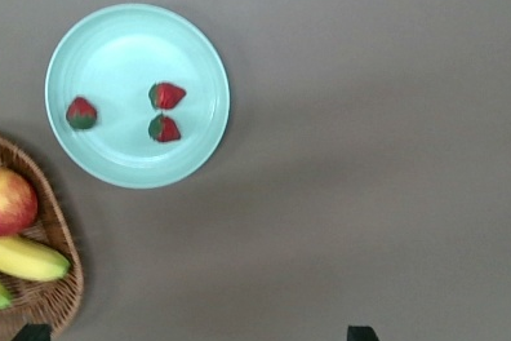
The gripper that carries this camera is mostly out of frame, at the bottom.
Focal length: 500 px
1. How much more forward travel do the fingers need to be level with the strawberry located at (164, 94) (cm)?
38.0 cm
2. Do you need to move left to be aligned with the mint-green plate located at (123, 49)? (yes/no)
yes
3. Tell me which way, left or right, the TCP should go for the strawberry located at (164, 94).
left
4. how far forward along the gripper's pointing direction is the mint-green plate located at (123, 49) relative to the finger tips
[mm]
393 mm
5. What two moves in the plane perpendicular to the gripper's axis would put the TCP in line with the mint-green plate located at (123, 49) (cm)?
left by 10.9 cm; up by 13.3 cm
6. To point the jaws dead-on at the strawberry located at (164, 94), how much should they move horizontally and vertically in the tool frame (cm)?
left by 6.3 cm; up by 8.4 cm
